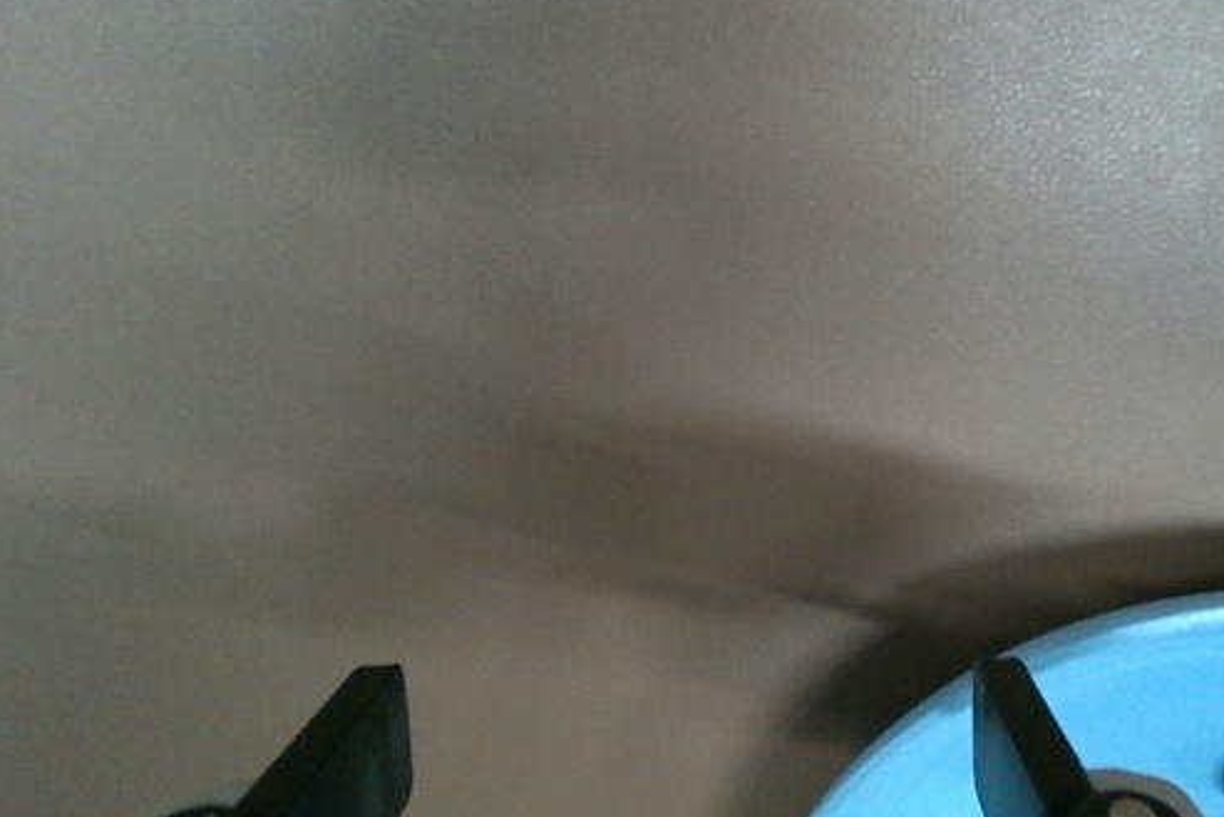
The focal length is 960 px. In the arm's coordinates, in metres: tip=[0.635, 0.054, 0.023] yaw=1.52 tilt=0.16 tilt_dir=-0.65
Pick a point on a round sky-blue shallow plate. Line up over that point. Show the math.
Round sky-blue shallow plate: pixel (1195, 768)
Going straight down, the gripper lands at: (711, 594)
Offset right in the picture ≈ 0.095 m
Offset up in the picture ≈ -0.034 m
Picture right, in the arm's axes = (cos(yaw), sin(yaw)) = (cos(1.52), sin(1.52)) = (0.051, 0.999)
Picture up, in the arm's axes = (-sin(yaw), cos(yaw)) = (-0.999, 0.051)
Move = offset right * picture right + offset up * picture up = 0.095 * (0.051, 0.999) + (-0.034) * (-0.999, 0.051) = (0.039, 0.093) m
Goal = tip + move = (0.635, 0.054) + (0.039, 0.093) = (0.674, 0.147) m
Length of the move = sqrt(0.039^2 + 0.093^2) = 0.101 m
Already lined up (within 0.02 m)? 0.101 >= 0.02, so no
